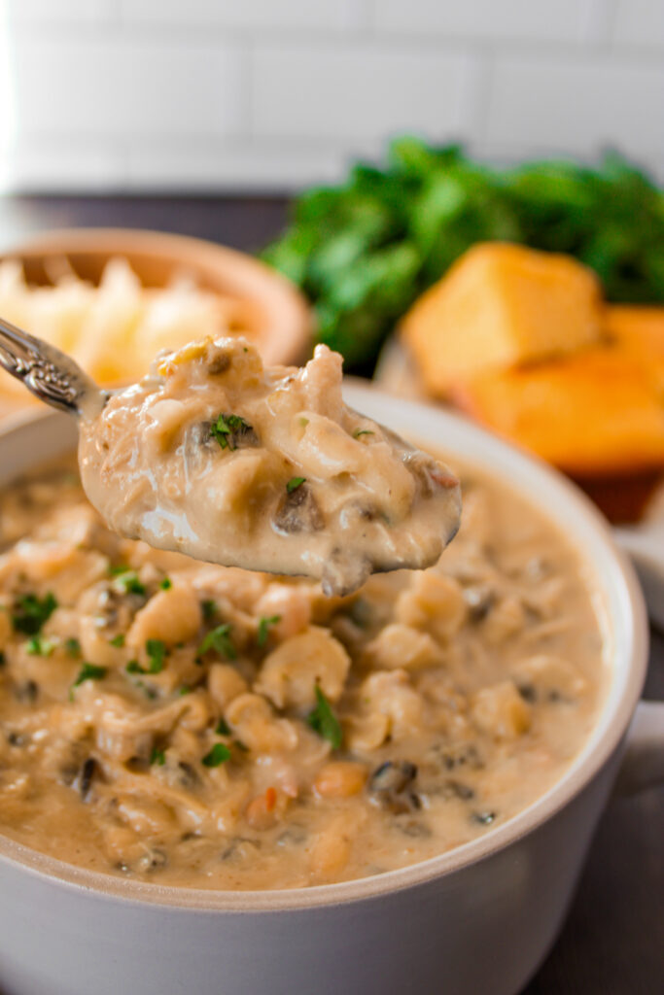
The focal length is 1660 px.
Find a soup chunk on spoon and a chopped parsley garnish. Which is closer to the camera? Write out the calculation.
Soup chunk on spoon: pixel (263, 468), depth ≈ 26.5 cm
Chopped parsley garnish: pixel (325, 720), depth ≈ 29.5 cm
Depths: 26.5 < 29.5
Answer: soup chunk on spoon
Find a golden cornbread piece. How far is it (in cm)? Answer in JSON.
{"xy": [502, 314], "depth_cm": 43.4}
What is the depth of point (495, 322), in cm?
43.5
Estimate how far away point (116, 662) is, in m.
0.30
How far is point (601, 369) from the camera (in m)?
0.44
